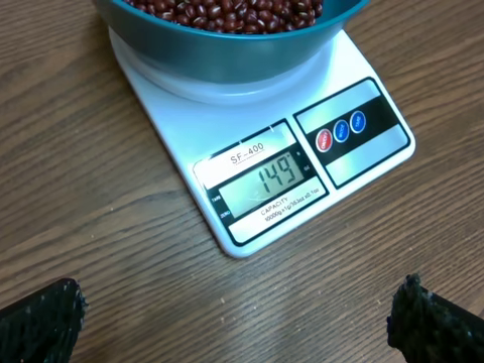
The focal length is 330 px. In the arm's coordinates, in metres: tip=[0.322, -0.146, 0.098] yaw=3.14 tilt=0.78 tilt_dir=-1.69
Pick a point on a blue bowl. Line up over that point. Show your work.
Blue bowl: pixel (200, 54)
Going straight down, the gripper lands at: (221, 294)
Gap right in the image ≈ -0.017 m
Gap up in the image ≈ 0.099 m
Image right, in the arm's axes = (cos(yaw), sin(yaw)) = (cos(3.14), sin(3.14)) = (-1.000, 0.002)
Image up, in the arm's axes = (-sin(yaw), cos(yaw)) = (-0.002, -1.000)
Move = gap right × image right + gap up × image up = -0.017 × (-1.000, 0.002) + 0.099 × (-0.002, -1.000) = (0.017, -0.099) m
Goal = tip + move = (0.322, -0.146) + (0.017, -0.099) = (0.339, -0.245) m
Distance to move = √(0.017² + (-0.099)²) = 0.100 m
Lined up to begin with (within 0.02 m)? 0.100 ≥ 0.02, so no
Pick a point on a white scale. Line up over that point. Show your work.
White scale: pixel (280, 141)
Going straight down, the gripper lands at: (221, 294)
Gap right in the image ≈ 0.033 m
Gap up in the image ≈ 0.091 m
Image right, in the arm's axes = (cos(yaw), sin(yaw)) = (cos(3.14), sin(3.14)) = (-1.000, 0.002)
Image up, in the arm's axes = (-sin(yaw), cos(yaw)) = (-0.002, -1.000)
Move = gap right × image right + gap up × image up = 0.033 × (-1.000, 0.002) + 0.091 × (-0.002, -1.000) = (-0.033, -0.091) m
Goal = tip + move = (0.322, -0.146) + (-0.033, -0.091) = (0.289, -0.237) m
Distance to move = √((-0.033)² + (-0.091)²) = 0.097 m
Lined up to begin with (within 0.02 m)? 0.097 ≥ 0.02, so no
